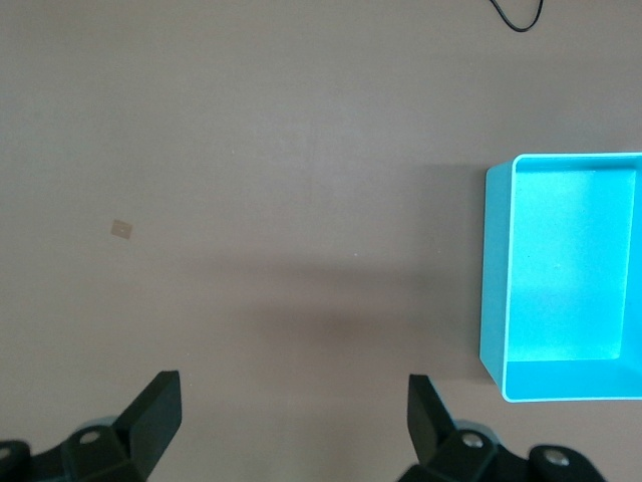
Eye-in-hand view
[request] Distance of the spot at pixel (528,406) relative to the spot at pixel (514,278)?
a: 164 centimeters b: 83 centimeters c: 21 centimeters d: 42 centimeters
[reply] c
[request] What's the depth to the spot at pixel (470,307)?
a: 60 centimeters b: 93 centimeters
[reply] a
[request] Depth reading at the spot at pixel (144,347)?
a: 32 centimeters b: 61 centimeters c: 16 centimeters d: 116 centimeters
[reply] b
[request] In this picture, how far from the camera is the spot at pixel (514,278)?
a: 59 centimeters b: 29 centimeters
[reply] a
[request] How much distance lies between the spot at pixel (415,160) and the spot at pixel (144,347), point to point?
a: 97 centimeters b: 51 centimeters
[reply] b
[request] Could you check if the spot at pixel (189,274) is closer to the camera than 40 centimeters?
a: No b: Yes
[reply] a
[request] How far off is the spot at pixel (528,406) from whoever took this picture?
a: 171 centimeters b: 62 centimeters c: 103 centimeters d: 285 centimeters
[reply] b
[request] Could you estimate how far the spot at pixel (238,79) is from the camera?
a: 107 centimeters b: 29 centimeters c: 56 centimeters
[reply] c
